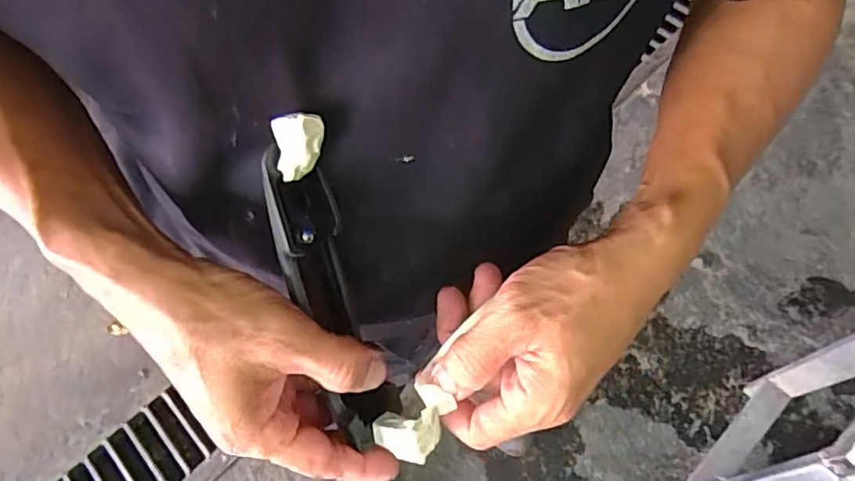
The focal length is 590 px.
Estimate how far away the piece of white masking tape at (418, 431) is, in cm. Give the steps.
Edges: (440, 387), (393, 454)
Actual size ≈ 4.4 cm
Size in pixels = √((440 − 393)² + (454 − 387)²) = 82 px
Distance = focal length × actual size ÷ size in pixels = 590 × 4.4 ÷ 82 = 31.7 cm
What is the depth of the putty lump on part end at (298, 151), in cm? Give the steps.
Edges: (296, 112), (296, 181)
Actual size ≈ 3.0 cm
Size in pixels = 181 − 112 = 69 px
Distance = focal length × actual size ÷ size in pixels = 590 × 3.0 ÷ 69 = 25.7 cm
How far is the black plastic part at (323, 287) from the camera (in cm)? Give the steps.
Edges: (273, 143), (370, 429)
Actual size ≈ 15.4 cm
Size in pixels = √((370 − 273)² + (429 − 143)²) = 302 px
Distance = focal length × actual size ÷ size in pixels = 590 × 15.4 ÷ 302 = 30.1 cm
